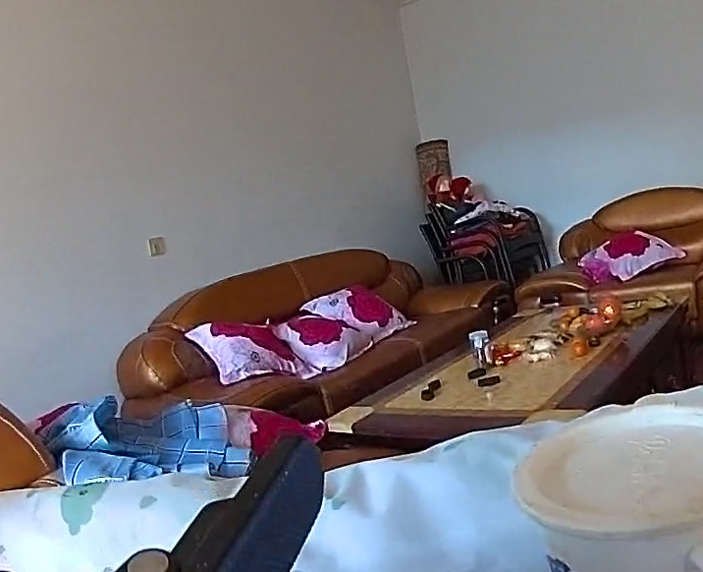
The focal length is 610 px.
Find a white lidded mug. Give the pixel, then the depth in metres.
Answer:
(642, 563), 0.157 metres

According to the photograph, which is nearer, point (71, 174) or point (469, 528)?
point (469, 528)

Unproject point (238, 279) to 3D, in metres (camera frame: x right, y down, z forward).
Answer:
(-0.599, -0.031, 3.130)

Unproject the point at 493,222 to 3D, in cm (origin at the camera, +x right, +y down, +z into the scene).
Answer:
(96.6, -43.5, 404.1)

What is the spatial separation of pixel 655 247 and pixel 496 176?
1643 mm

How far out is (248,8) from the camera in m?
3.586

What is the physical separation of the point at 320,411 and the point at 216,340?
596 mm

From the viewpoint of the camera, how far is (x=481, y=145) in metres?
4.513

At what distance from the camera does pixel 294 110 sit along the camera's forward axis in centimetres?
383.2

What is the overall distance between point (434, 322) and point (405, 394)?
1.440m

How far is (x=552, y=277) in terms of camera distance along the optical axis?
335.4cm

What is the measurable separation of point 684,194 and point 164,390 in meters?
3.166

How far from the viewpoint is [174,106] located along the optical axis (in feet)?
10.349

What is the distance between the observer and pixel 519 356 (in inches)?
73.65

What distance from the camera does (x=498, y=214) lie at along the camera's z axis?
4103 millimetres

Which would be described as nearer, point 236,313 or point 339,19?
point 236,313

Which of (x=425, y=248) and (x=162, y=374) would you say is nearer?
(x=162, y=374)

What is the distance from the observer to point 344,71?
423.4 centimetres
